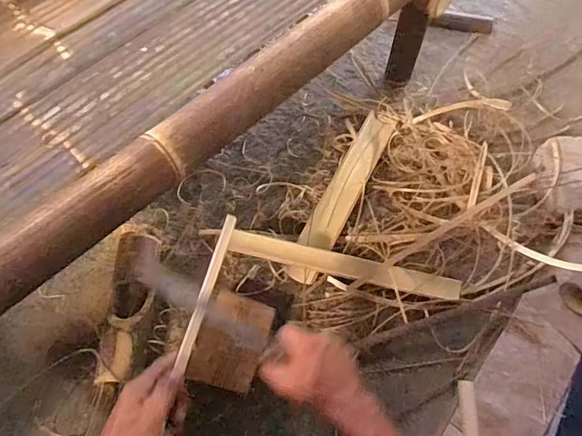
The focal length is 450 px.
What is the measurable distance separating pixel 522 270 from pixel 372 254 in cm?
30.2

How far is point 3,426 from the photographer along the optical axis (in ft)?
2.536

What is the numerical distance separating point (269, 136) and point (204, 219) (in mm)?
262

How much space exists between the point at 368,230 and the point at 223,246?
1.331ft

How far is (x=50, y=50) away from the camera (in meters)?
0.690

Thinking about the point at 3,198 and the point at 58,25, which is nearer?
the point at 3,198

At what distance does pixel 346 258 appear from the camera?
84.5cm

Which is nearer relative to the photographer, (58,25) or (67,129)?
(67,129)

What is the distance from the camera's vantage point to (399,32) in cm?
102.9

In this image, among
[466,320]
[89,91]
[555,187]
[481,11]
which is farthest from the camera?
[481,11]

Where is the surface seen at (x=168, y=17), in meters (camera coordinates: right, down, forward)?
(-0.200, -0.328, 0.735)

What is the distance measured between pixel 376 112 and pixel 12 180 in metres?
0.761

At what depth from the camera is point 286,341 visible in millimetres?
536

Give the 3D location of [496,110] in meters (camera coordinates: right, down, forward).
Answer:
(0.456, -0.239, 1.001)

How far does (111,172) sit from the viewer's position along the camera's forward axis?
58.0 cm

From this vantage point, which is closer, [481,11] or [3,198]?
[3,198]

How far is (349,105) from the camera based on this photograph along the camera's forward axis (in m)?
1.097

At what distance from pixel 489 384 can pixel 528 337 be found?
120mm

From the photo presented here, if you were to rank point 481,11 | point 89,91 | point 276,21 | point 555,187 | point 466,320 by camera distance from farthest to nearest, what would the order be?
point 481,11 > point 555,187 > point 466,320 > point 276,21 > point 89,91

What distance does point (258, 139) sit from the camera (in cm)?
105.9

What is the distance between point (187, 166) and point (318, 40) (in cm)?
28.4

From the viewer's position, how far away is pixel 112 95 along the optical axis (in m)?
0.657

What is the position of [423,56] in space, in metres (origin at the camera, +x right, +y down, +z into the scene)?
(0.349, -0.426, 1.184)
